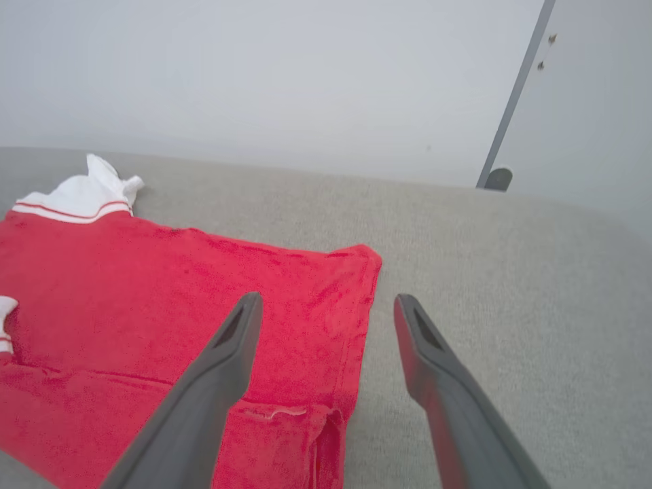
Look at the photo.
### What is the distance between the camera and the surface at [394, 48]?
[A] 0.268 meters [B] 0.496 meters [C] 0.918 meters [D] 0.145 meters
[B] 0.496 meters

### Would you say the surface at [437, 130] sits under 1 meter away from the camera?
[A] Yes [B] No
[A] Yes

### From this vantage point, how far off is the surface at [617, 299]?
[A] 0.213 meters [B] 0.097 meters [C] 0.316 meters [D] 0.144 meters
[C] 0.316 meters

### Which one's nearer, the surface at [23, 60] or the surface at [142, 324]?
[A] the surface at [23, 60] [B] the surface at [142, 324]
[B] the surface at [142, 324]

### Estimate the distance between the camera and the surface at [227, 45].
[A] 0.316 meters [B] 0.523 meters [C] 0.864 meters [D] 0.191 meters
[B] 0.523 meters

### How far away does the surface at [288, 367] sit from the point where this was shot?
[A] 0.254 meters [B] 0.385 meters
[A] 0.254 meters

